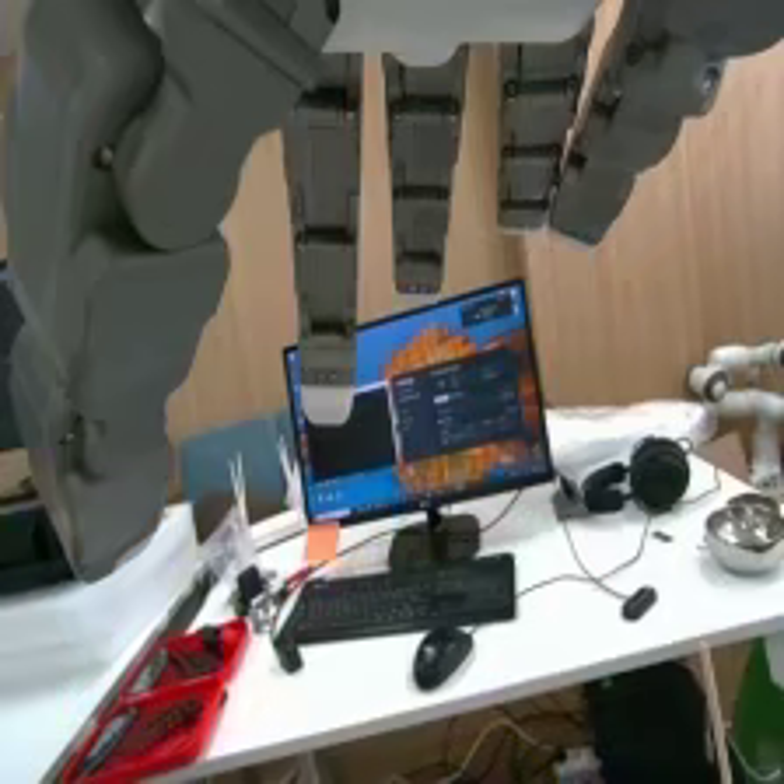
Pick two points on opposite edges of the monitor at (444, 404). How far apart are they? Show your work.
Physical size ≈ 53.1 cm
Edges: (297, 428), (539, 390)
Size in the image = √((539 - 297)² + (428 - 390)²) = 245 px
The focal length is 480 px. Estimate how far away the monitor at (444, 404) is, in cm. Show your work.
Distance from the camera = focal length × physical size / size in the image = 480 × 53.1 / 245 = 104.0 cm
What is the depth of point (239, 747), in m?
0.700
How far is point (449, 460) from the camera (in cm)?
102.2
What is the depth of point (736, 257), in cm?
239.7
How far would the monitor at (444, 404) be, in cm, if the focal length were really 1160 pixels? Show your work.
Distance from the camera = focal length × physical size / size in the image = 1160 × 53.1 / 245 = 251.4 cm
